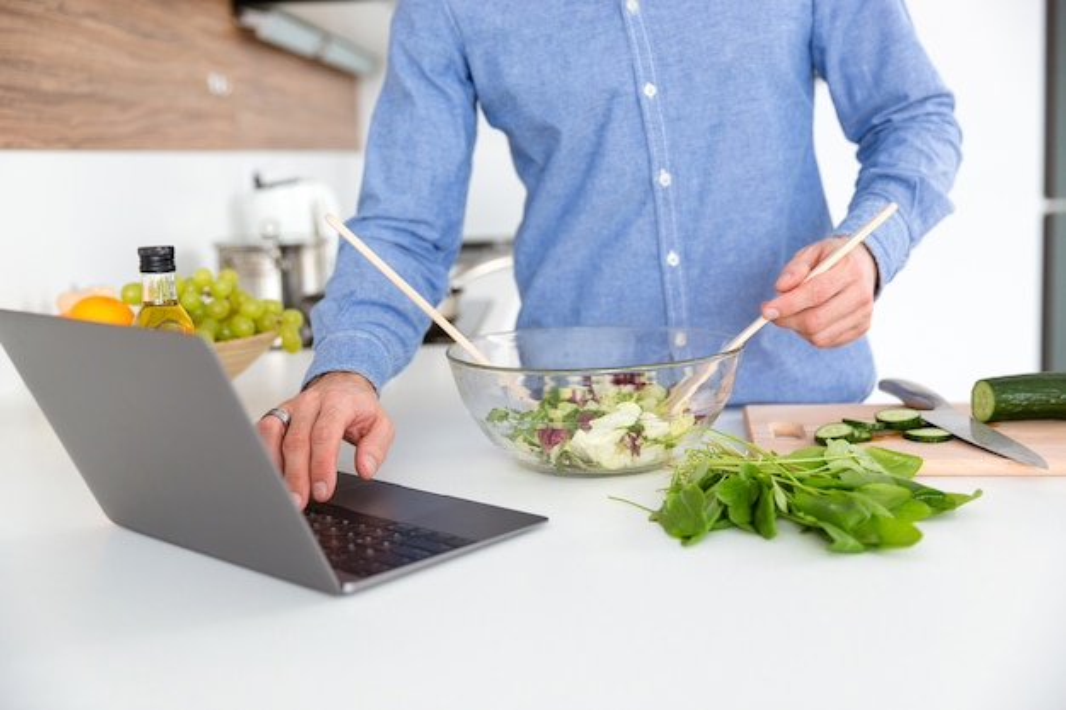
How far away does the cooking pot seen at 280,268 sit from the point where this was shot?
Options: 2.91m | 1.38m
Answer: 2.91m
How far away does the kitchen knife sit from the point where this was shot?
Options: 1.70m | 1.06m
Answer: 1.70m
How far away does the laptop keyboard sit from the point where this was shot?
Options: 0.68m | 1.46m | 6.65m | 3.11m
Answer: 1.46m
